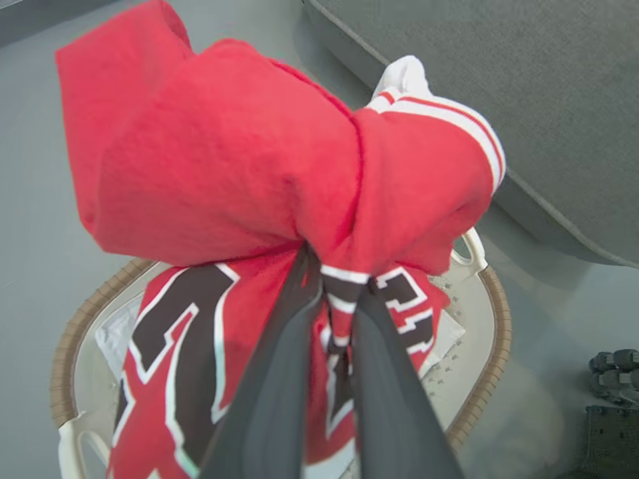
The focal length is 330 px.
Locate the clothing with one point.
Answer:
(227, 166)

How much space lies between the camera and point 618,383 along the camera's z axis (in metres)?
0.31

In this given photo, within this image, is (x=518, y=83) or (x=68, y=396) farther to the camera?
(x=518, y=83)

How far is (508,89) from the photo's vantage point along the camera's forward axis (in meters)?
0.29

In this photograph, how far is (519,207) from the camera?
0.38 meters

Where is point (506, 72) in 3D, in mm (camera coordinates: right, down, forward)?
(166, -148, 281)

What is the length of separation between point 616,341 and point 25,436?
66.5cm

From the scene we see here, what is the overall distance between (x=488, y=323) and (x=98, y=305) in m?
0.27

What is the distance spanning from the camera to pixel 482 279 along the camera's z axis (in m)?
0.26

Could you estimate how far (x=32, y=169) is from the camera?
357 mm

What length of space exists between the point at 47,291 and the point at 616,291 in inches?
27.46

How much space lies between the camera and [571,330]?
0.41 meters

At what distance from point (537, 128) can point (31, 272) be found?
0.51m

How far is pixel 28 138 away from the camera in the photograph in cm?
36.7

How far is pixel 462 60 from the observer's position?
0.30m

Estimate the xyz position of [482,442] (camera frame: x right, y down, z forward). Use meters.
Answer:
(0.174, 0.217, 0.347)

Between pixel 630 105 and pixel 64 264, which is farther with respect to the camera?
pixel 64 264

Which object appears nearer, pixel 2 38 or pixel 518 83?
pixel 518 83
